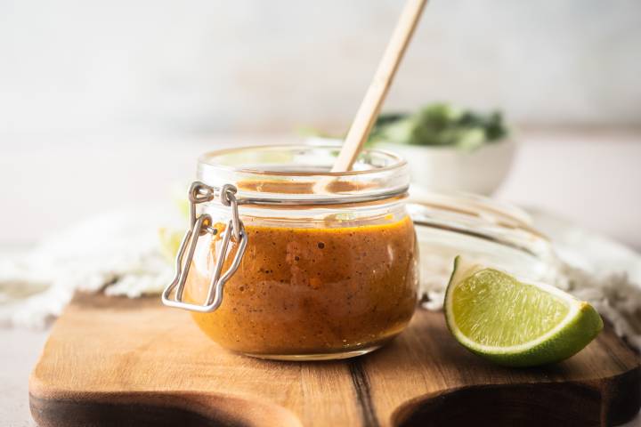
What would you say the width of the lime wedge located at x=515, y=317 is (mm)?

It measures about 32 millimetres.

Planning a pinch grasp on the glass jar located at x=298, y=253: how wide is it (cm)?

9.0 centimetres wide.

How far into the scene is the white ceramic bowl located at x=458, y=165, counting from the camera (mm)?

726 millimetres or so.

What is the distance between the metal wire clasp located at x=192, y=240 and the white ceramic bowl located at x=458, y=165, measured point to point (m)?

That's roughly 0.289 metres.

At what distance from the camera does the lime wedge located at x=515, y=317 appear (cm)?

It's roughly 47.6 centimetres from the lens.

